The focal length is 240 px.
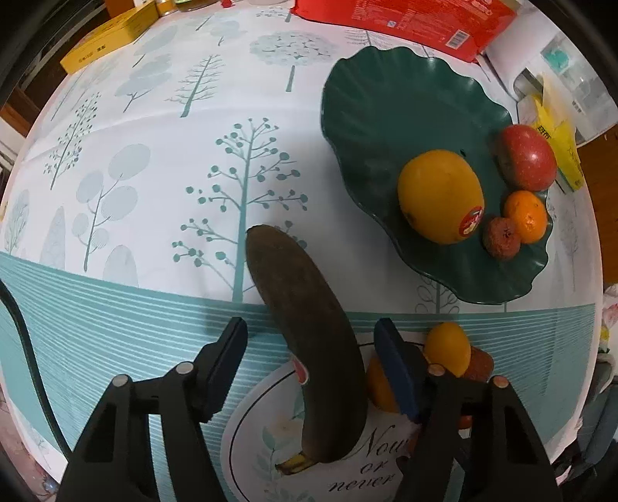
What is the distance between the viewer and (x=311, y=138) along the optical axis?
14.9 cm

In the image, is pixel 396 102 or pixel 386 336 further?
pixel 396 102

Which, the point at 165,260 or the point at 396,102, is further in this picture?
the point at 396,102

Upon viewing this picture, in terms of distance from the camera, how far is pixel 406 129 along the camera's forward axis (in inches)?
5.99

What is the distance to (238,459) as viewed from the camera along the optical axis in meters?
0.11

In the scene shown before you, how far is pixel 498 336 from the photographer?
0.14m

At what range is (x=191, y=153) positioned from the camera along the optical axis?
140mm

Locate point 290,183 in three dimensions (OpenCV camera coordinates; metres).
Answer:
(-0.011, -0.049, 0.143)

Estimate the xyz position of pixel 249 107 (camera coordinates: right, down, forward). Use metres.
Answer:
(-0.044, -0.118, 0.149)

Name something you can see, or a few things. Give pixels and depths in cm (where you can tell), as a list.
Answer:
- mandarin (525,216)
- small yellow-orange fruit (448,347): 11.2 cm
- yellow box (112,37)
- blackened banana (313,336): 10.3 cm
- tree-printed tablecloth (154,162): 13.6 cm
- large orange (440,195): 10.2 cm

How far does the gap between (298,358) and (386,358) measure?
41 mm

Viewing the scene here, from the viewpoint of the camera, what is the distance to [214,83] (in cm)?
15.1

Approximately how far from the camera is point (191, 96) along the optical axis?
0.483ft

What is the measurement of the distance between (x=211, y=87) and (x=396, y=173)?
0.17 meters

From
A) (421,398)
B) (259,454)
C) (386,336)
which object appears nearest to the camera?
(421,398)

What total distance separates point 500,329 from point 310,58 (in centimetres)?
29.8

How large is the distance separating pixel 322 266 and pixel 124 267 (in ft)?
0.43

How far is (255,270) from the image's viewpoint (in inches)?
4.47
